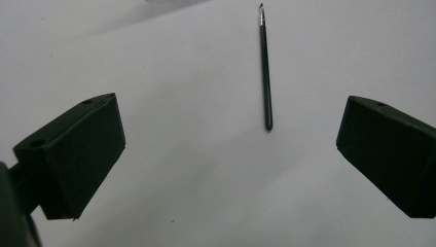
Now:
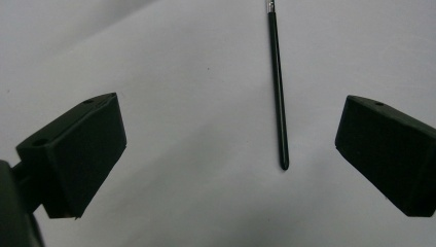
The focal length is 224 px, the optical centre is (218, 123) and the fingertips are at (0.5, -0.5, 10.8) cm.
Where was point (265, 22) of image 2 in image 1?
[258, 32]
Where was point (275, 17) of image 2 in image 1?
[265, 29]
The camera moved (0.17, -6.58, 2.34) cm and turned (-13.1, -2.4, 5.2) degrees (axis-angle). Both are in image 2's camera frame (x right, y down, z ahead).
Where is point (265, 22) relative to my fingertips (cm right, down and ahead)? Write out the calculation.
Same point in image 1: (258, 32)
Lens distortion: small
Without the rotation = (258, 32) rotated by (13.1, 2.4, -5.2) degrees = (262, -41)
Shift in y = -41 - 22 = -63 px
Pixels from centre = -41 - 123 = -164 px
Depth = (focal length * move down - pixels from centre * move ahead) / shift = (224 * (-6.58) - (-164) * 2.34) / (-63) = (-1473.92 - (-383.76)) / (-63) = -1090.16 / (-63) = 17.3 cm
Right of the camera = (x - centre x) * depth / focal length = (265 - 218) * 17.3 / 224 = 3.6 cm
Down from the camera = (y - centre y) * depth / focal length = (22 - 123) * 17.3 / 224 = -7.8 cm
From the fingertips = (right, down, depth) - fingertips = (3.6, -7.8, 17.3) - (0.5, -0.5, 10.8) = (3.1, -7.3, 6.5) cm
Between the fingers? no
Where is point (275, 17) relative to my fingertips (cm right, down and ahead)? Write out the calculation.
Same point in image 1: (265, 29)
Lens distortion: small
Without the rotation = (265, 29) rotated by (13.1, 2.4, -5.2) degrees = (270, -46)
Shift in y = -46 - 17 = -63 px
Pixels from centre = -46 - 123 = -169 px
Depth = (focal length * move down - pixels from centre * move ahead) / shift = (224 * (-6.58) - (-169) * 2.34) / (-63) = (-1473.92 - (-395.46)) / (-63) = -1078.46 / (-63) = 17.1 cm
Right of the camera = (x - centre x) * depth / focal length = (275 - 218) * 17.1 / 224 = 4.4 cm
Down from the camera = (y - centre y) * depth / focal length = (17 - 123) * 17.1 / 224 = -8.1 cm
From the fingertips = (right, down, depth) - fingertips = (4.4, -8.1, 17.1) - (0.5, -0.5, 10.8) = (3.9, -7.6, 6.3) cm
Between the fingers? no
